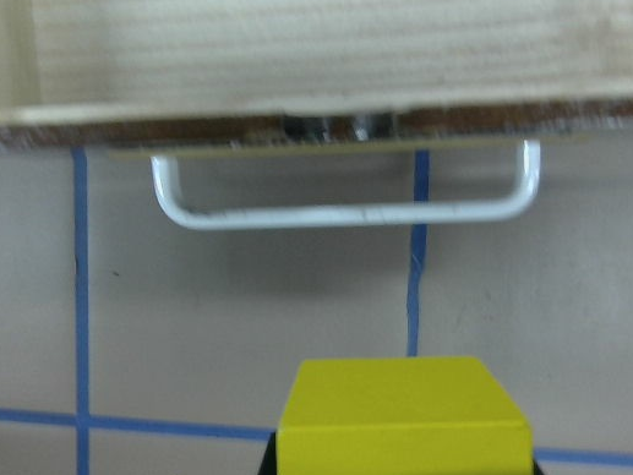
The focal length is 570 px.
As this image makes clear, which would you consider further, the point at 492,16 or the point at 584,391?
the point at 584,391

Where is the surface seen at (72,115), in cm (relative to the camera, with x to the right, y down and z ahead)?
(-9.9, -4.9, 23.9)

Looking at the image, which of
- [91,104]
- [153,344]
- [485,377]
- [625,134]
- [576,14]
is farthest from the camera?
[153,344]

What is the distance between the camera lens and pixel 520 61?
26.3cm

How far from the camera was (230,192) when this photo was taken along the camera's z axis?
0.415m

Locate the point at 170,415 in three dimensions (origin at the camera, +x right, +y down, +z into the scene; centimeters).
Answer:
(-11.0, 13.5, 43.2)

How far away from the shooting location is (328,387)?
13.3 cm

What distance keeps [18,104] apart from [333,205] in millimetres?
204

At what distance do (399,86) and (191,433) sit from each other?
30.3 centimetres

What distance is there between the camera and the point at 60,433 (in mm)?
444

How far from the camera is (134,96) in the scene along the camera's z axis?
285mm

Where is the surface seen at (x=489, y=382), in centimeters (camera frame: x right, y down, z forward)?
(4.1, 3.4, 13.2)

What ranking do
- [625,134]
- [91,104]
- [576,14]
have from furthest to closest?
[625,134], [91,104], [576,14]

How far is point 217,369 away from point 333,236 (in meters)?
0.132

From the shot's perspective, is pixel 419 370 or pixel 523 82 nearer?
pixel 419 370

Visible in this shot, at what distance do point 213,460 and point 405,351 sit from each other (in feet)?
0.552

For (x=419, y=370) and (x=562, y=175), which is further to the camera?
(x=562, y=175)

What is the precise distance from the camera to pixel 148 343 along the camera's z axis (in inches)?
16.93

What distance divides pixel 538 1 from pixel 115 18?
0.200 meters

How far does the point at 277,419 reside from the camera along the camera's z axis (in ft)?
1.380

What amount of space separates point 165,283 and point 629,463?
0.362 metres

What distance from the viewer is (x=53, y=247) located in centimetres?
43.4

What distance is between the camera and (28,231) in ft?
1.430
